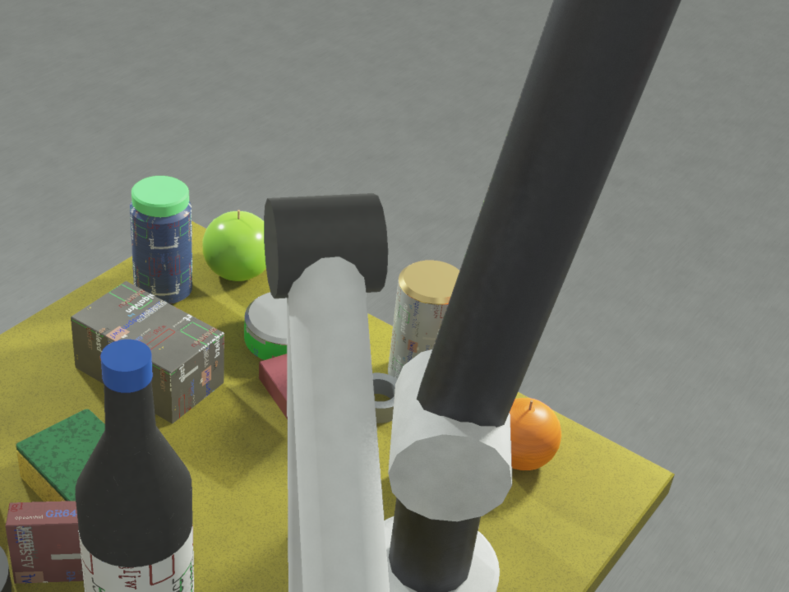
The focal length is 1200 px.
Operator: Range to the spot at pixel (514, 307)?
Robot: ~761 mm
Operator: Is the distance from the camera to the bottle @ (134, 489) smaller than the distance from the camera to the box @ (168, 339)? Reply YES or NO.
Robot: YES
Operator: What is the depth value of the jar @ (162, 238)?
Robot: ~1183 mm
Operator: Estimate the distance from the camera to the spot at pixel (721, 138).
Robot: ~3113 mm
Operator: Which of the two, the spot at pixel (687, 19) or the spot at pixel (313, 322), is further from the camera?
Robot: the spot at pixel (687, 19)
